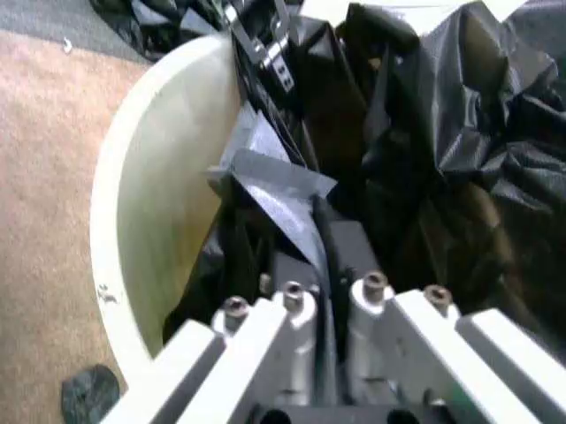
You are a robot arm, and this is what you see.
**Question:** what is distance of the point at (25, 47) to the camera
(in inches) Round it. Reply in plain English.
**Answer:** 22 inches from the camera.

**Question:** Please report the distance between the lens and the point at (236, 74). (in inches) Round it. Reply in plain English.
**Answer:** It's roughly 9 inches from the lens.

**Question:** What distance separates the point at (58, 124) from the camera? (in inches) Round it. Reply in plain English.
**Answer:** Depth: 20 inches.

